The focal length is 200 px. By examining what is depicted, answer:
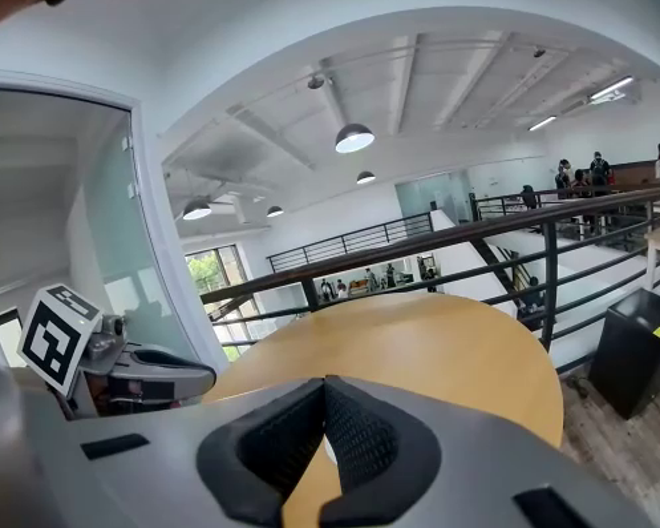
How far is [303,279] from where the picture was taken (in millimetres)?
1073

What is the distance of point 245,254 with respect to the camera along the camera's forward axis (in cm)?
671.0

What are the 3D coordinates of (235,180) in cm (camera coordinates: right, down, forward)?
(-265.3, -238.7, 515.1)

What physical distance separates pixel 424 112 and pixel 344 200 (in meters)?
3.710

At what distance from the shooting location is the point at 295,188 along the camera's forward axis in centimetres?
683.9

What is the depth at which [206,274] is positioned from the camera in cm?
580.0

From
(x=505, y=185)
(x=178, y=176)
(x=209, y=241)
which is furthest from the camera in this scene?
(x=505, y=185)

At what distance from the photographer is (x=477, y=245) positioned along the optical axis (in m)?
5.429

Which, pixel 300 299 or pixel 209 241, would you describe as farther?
pixel 300 299

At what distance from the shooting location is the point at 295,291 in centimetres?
679.1

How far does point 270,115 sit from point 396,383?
14.937 ft

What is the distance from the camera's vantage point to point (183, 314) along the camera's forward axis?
3.366 feet

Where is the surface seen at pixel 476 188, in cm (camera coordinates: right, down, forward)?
(537.3, -284.0, 622.8)

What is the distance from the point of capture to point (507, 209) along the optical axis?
4.555 metres

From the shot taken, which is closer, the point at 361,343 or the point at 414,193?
the point at 361,343

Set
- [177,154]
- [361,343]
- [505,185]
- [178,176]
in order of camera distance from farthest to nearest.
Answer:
[505,185] → [178,176] → [177,154] → [361,343]

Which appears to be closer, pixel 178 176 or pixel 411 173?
pixel 178 176

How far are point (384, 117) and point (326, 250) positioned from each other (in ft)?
14.984

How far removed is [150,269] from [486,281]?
4443 millimetres

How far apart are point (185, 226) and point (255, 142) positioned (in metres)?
2.576

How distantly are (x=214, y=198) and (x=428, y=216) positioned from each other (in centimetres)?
653.9

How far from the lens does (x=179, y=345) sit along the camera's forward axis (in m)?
1.042

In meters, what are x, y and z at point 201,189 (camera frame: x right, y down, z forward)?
(-3.315, -1.953, 4.506)
